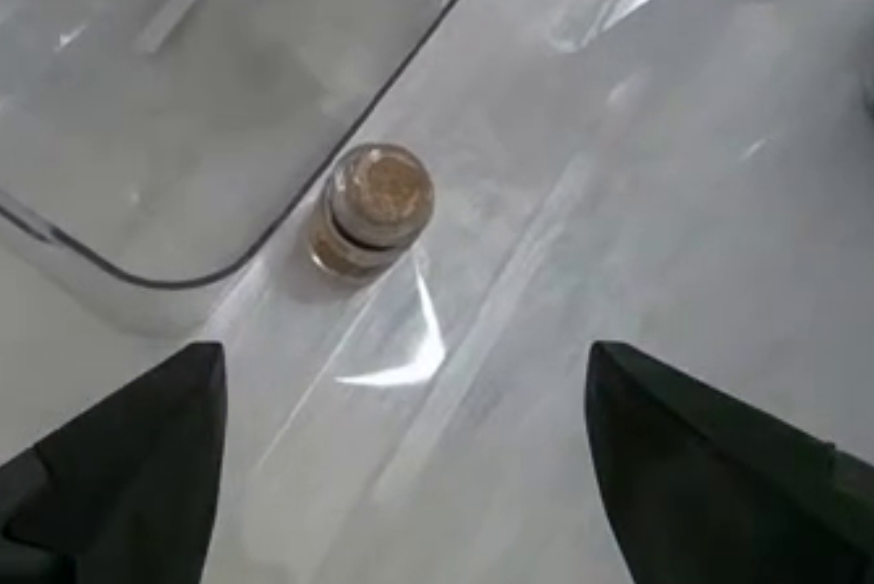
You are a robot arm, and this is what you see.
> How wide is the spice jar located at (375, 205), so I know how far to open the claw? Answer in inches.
approx. 1.5in
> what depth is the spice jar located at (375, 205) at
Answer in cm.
approx. 30.3cm
